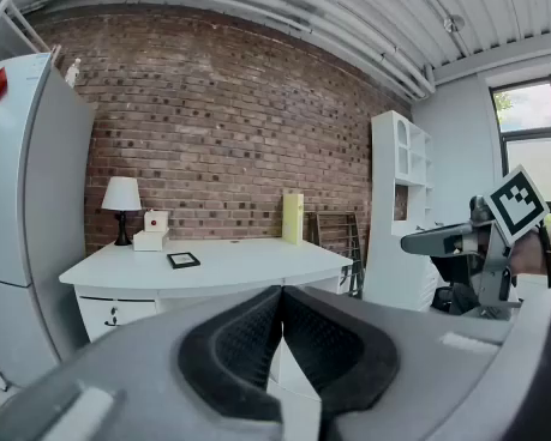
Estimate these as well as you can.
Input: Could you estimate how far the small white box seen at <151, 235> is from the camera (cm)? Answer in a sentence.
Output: It's about 79.6cm away.
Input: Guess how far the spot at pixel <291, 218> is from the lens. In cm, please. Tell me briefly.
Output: 119.1cm or so.
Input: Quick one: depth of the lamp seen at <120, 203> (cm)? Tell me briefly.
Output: Maybe 74.9cm.
